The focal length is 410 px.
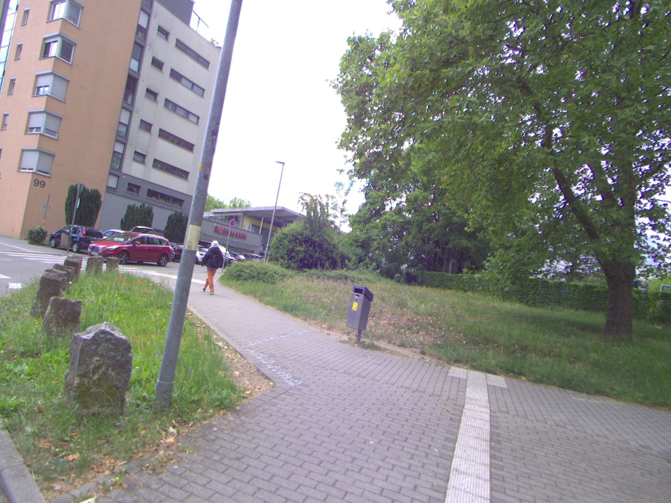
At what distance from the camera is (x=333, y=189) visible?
27.6 meters

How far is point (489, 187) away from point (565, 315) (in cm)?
801

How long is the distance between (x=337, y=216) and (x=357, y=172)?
18651 mm

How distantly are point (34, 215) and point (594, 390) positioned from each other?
34435mm

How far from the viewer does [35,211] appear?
95.3 feet

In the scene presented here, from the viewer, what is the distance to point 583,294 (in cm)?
2030

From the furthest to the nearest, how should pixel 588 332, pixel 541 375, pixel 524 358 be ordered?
pixel 588 332
pixel 524 358
pixel 541 375

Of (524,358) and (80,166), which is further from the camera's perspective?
(80,166)

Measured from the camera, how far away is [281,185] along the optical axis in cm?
2274

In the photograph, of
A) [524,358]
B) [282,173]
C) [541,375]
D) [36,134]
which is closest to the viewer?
[541,375]

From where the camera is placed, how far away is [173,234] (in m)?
35.3

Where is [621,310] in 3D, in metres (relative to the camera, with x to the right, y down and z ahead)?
(9.08, 1.83, 13.49)

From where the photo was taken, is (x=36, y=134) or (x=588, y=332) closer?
(x=588, y=332)

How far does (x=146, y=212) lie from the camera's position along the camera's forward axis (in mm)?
31547

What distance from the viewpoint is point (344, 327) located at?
1005 cm

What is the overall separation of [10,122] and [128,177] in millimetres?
9020

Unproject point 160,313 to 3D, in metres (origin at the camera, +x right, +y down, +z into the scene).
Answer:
(-3.09, 1.06, 7.15)

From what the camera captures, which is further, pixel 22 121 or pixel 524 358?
pixel 22 121

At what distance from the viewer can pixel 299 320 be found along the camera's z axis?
10728 millimetres

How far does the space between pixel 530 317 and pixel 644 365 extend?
6.58 meters

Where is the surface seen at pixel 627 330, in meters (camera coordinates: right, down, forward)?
(9.15, 2.39, 13.31)

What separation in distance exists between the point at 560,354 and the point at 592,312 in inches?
507

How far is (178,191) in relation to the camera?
3994cm
